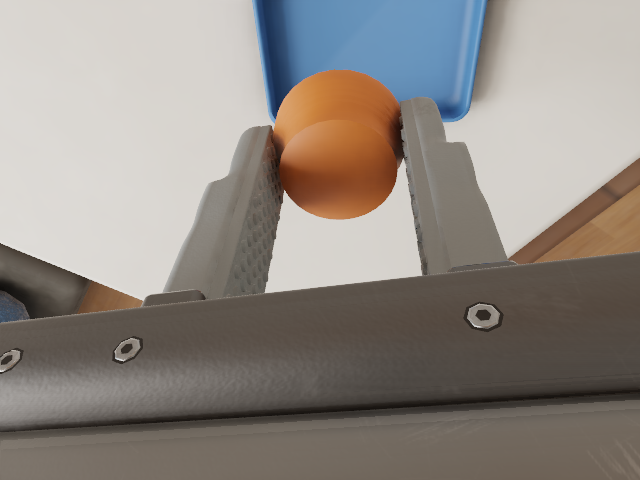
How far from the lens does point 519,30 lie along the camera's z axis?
25.9 cm

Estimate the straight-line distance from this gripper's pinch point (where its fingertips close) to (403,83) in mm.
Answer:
150

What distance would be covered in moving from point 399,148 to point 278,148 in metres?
0.04

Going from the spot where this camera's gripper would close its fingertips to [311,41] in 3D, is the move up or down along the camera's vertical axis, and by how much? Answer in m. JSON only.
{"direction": "up", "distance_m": 0.082}

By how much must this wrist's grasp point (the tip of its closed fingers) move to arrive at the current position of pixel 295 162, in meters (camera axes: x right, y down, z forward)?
(-0.013, 0.010, -0.020)

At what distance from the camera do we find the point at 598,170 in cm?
31.5

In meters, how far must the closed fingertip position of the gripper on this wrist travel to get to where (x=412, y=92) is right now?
0.15

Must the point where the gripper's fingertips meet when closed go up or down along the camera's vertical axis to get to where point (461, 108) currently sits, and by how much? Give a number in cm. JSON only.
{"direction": "up", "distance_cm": 4.7}

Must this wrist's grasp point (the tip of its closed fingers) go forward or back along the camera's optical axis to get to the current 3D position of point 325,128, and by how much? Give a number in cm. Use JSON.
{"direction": "back", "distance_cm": 2.6}

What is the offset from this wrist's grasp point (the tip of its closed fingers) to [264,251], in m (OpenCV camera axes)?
(-0.021, 0.035, -0.027)

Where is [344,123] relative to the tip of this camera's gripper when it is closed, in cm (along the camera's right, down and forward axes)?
(0.0, 0.1, -2.7)

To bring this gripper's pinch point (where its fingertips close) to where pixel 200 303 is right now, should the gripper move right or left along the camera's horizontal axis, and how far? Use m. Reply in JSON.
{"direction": "left", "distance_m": 0.025}

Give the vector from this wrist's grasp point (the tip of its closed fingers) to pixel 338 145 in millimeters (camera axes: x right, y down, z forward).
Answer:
(-1, 7, -24)

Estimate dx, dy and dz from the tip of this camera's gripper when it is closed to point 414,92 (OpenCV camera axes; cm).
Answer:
(5.1, -5.8, 13.3)

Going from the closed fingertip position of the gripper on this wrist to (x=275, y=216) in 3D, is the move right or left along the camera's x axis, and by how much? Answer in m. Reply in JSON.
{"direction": "left", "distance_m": 0.020}

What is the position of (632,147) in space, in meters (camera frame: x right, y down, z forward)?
(0.204, -0.060, 0.302)

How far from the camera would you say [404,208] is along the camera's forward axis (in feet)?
1.13

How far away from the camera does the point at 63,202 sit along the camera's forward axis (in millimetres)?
357

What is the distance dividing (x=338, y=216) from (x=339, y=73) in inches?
1.66
